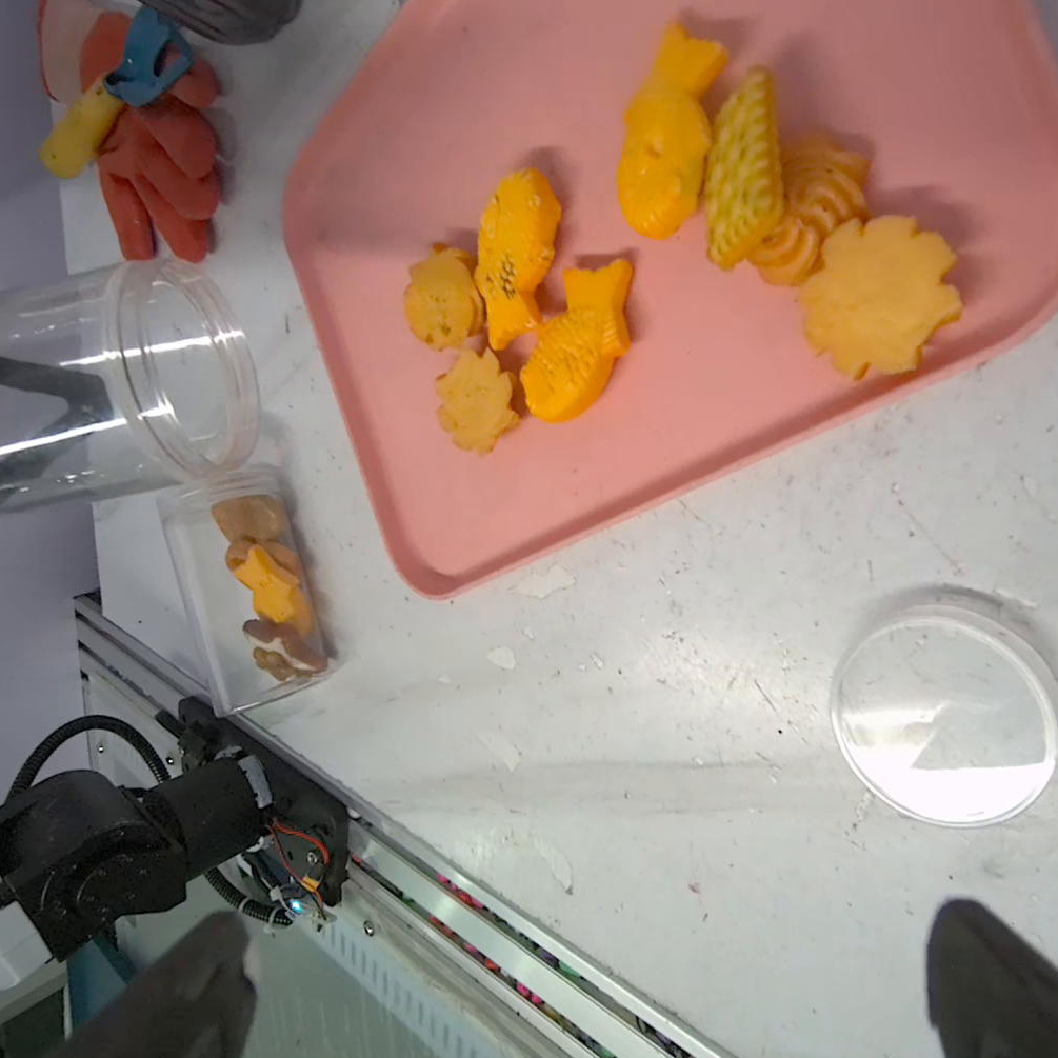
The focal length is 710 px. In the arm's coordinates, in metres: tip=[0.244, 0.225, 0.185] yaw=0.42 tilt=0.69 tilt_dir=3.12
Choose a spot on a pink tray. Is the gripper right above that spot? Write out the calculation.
Pink tray: pixel (679, 448)
Where the gripper would land: (904, 629)
Offset right in the picture ≈ -0.084 m
Offset up in the picture ≈ 0.051 m
Picture right, in the arm's axes = (cos(yaw), sin(yaw)) = (cos(0.42), sin(0.42)) = (0.913, 0.408)
Picture up, in the arm's axes = (-sin(yaw), cos(yaw)) = (-0.408, 0.913)
Move = offset right × picture right + offset up × picture up = -0.084 × (0.913, 0.408) + 0.051 × (-0.408, 0.913) = (-0.098, 0.012) m
New position = tip + move = (0.244, 0.225) + (-0.098, 0.012) = (0.146, 0.237) m
Length of the move = √((-0.098)² + 0.012²) = 0.099 m
Lined up (within 0.02 m)? 0.099 ≥ 0.02, so no
